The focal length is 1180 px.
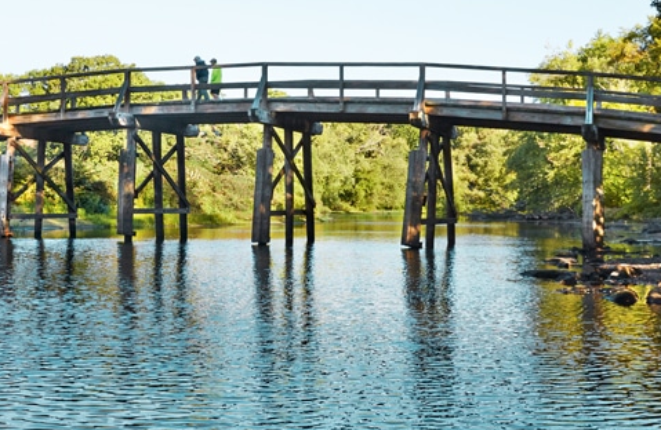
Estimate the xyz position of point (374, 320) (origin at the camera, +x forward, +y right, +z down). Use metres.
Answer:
(19.03, 0.70, 1.68)

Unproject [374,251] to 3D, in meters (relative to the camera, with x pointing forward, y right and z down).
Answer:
(37.52, 1.38, 1.15)

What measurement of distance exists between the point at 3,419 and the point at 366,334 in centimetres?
767

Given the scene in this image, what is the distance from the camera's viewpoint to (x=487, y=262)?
3289 centimetres

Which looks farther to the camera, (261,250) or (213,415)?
(261,250)

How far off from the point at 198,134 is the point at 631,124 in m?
15.7

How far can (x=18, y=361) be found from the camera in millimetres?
13906

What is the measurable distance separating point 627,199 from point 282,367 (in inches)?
2111

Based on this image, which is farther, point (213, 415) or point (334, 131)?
point (334, 131)

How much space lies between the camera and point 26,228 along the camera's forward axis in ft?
166

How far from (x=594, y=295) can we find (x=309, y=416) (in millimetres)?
13160

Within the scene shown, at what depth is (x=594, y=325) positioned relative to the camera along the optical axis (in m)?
18.1

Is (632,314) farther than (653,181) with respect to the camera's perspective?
No

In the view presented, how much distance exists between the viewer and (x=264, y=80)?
117ft

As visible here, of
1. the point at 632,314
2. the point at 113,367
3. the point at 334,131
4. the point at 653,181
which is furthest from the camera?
the point at 334,131

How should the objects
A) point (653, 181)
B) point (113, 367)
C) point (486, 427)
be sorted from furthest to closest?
point (653, 181)
point (113, 367)
point (486, 427)

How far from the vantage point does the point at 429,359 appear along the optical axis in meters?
14.9

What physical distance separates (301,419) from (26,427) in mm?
2455

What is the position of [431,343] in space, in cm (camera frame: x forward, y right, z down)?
(1632, 137, 176)

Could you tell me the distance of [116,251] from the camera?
120 ft

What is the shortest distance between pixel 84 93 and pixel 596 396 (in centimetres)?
2937

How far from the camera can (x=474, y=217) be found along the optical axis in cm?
7242

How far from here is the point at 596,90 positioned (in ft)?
107
